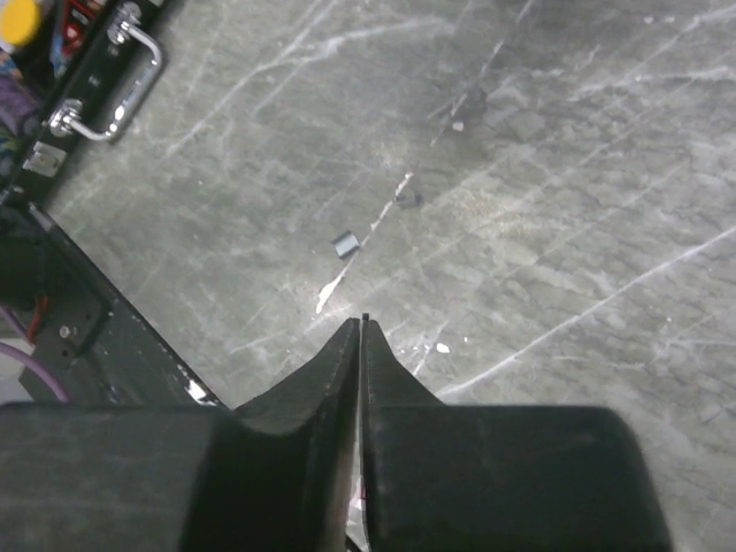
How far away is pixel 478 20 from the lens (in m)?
0.295

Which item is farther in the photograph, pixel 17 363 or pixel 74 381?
pixel 17 363

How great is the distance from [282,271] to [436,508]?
30.5cm

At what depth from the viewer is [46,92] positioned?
0.409 meters

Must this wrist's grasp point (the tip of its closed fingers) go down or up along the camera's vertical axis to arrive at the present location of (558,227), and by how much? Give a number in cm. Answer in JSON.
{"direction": "up", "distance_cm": 4.6}

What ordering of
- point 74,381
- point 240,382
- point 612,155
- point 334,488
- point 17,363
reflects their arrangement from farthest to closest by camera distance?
1. point 17,363
2. point 74,381
3. point 240,382
4. point 612,155
5. point 334,488

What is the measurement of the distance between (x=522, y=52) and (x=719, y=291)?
0.179 m

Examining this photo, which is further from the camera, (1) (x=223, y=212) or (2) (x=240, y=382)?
(1) (x=223, y=212)

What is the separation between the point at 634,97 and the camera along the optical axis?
257mm

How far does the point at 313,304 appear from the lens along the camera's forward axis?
31.4 cm

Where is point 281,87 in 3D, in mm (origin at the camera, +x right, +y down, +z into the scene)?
(-74, -143, 345)

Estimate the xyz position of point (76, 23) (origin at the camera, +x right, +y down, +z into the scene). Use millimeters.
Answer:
(-271, -226, 402)

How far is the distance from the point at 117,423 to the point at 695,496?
0.282 metres

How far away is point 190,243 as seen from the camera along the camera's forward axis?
0.359 meters

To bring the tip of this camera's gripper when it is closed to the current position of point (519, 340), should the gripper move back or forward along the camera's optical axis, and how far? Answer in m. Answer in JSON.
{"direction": "forward", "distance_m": 0.114}

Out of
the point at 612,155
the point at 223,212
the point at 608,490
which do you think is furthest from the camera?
the point at 223,212

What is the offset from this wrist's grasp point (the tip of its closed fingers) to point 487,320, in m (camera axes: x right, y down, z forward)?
(0.071, 0.009, 0.122)

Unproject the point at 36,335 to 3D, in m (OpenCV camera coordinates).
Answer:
(-0.302, 0.054, 0.396)

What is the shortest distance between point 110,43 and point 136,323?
0.784 ft

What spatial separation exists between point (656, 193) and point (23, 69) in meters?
0.538

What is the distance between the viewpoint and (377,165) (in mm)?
309

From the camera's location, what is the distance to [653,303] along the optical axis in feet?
0.792

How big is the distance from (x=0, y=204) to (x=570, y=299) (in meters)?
0.477

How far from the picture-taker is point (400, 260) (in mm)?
295

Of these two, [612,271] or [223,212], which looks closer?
[612,271]

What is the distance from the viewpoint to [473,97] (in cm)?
29.0

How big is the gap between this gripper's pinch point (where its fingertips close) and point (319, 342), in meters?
0.166
